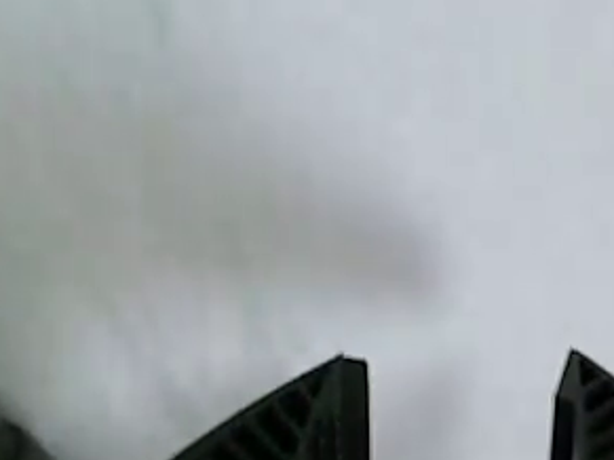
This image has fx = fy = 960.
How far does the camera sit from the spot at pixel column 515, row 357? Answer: From the lens, the spot at pixel column 515, row 357 is about 14.1 centimetres away.
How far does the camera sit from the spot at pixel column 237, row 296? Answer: From the lens, the spot at pixel column 237, row 296 is about 14.1 centimetres away.
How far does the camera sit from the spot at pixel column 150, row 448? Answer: From the lens, the spot at pixel column 150, row 448 is about 15.2 centimetres away.
